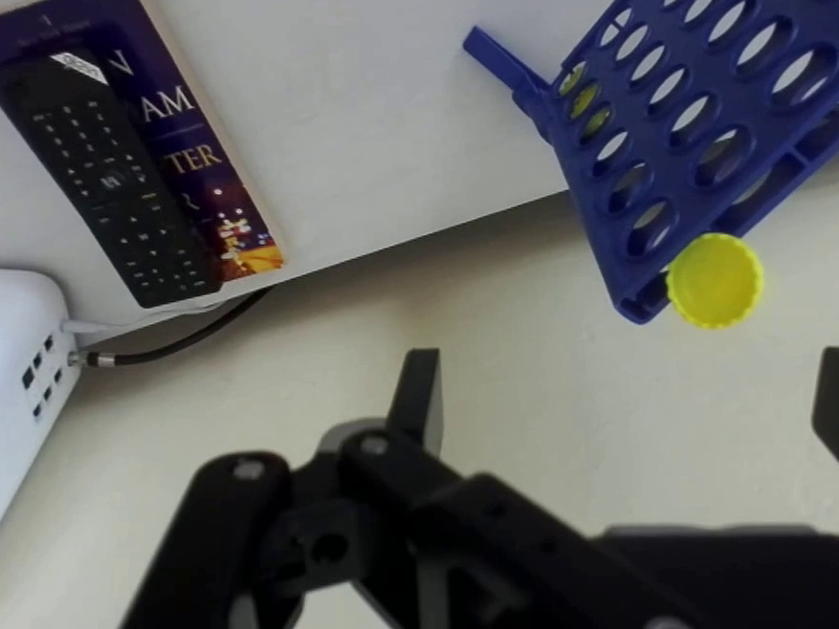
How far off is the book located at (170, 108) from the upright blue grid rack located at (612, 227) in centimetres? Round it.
28

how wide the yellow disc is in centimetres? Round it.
3

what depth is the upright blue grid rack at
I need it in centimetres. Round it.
27

